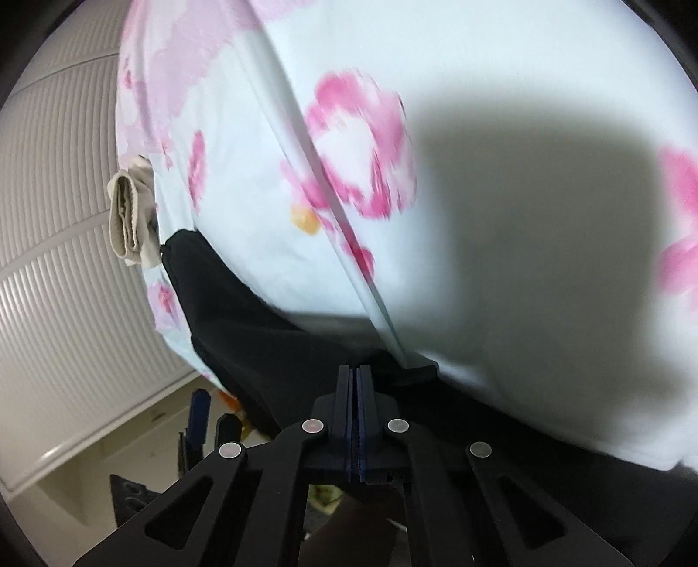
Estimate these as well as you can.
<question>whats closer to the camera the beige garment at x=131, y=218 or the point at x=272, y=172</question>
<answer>the point at x=272, y=172</answer>
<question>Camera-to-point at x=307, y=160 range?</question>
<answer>12.4 cm</answer>
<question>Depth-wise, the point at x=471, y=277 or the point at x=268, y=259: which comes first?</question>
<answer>the point at x=471, y=277</answer>
